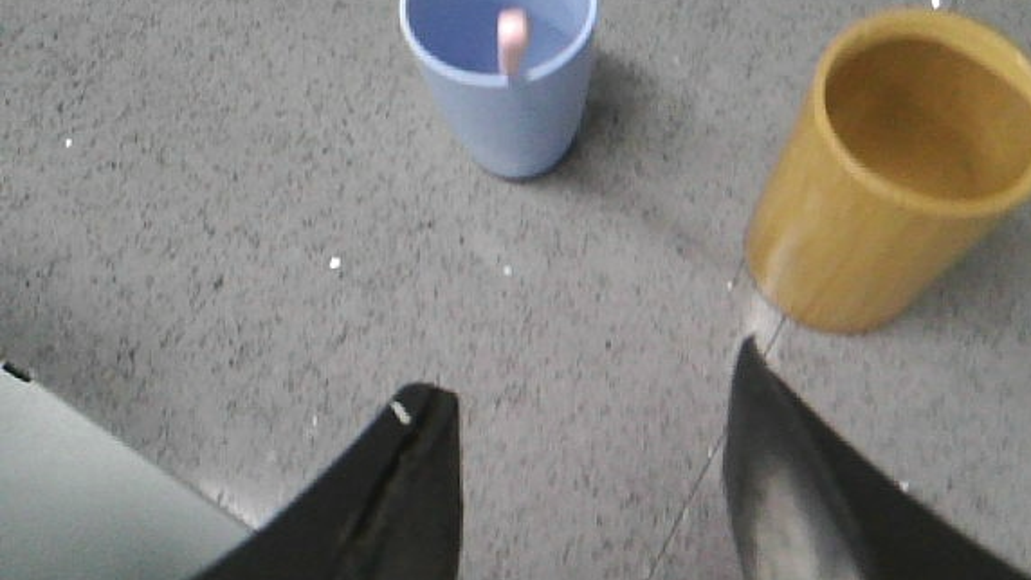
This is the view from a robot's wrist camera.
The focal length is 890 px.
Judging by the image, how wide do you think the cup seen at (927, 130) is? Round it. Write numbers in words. Eight centimetres
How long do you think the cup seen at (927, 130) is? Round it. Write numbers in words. Fourteen centimetres
